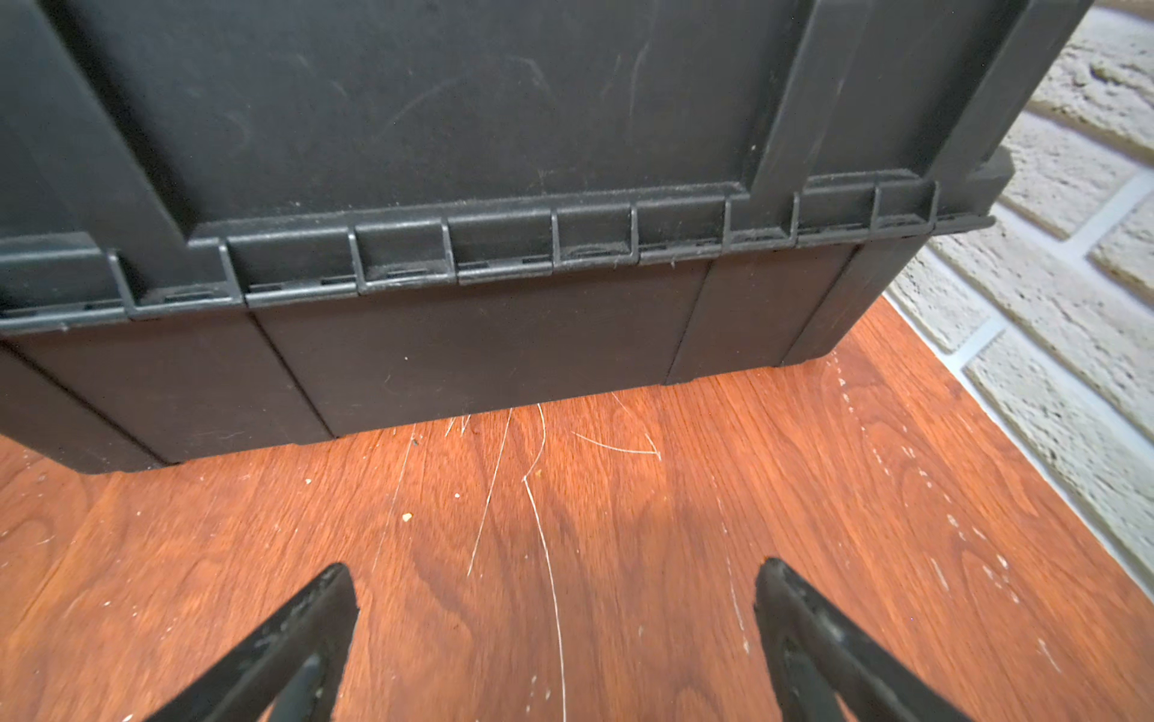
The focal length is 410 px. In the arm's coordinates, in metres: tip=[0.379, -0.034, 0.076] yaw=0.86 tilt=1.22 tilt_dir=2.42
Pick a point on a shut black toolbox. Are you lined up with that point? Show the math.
Shut black toolbox: at (437, 156)
Going straight down, the gripper lands at: (553, 650)
Offset right in the picture ≈ -0.037 m
Offset up in the picture ≈ 0.080 m
Picture right, in the arm's axes = (cos(yaw), sin(yaw)) = (cos(0.86), sin(0.86)) = (0.652, 0.758)
Picture up, in the arm's axes = (-sin(yaw), cos(yaw)) = (-0.758, 0.652)
Move = offset right × picture right + offset up × picture up = -0.037 × (0.652, 0.758) + 0.080 × (-0.758, 0.652) = (-0.085, 0.024) m
Goal = tip + move = (0.379, -0.034) + (-0.085, 0.024) = (0.294, -0.010) m
Distance to move = √((-0.085)² + 0.024²) = 0.088 m
Lined up (within 0.02 m)? 0.088 ≥ 0.02, so no
